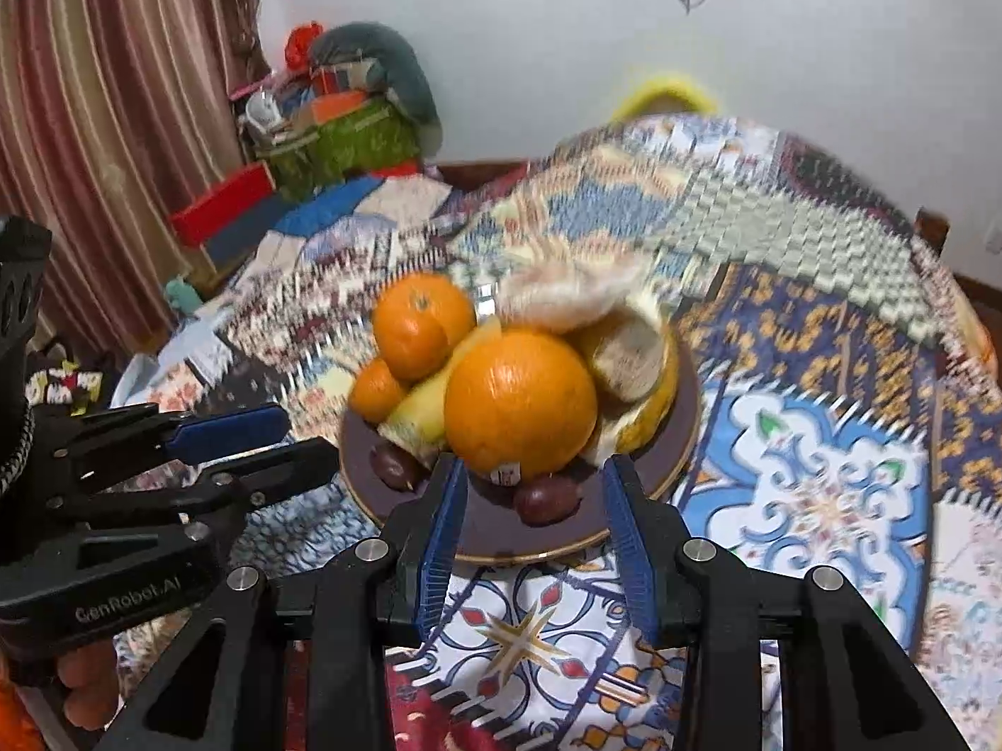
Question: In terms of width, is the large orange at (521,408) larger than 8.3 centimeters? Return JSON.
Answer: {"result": false}

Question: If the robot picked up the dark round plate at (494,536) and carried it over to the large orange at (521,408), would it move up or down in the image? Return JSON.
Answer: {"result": "up"}

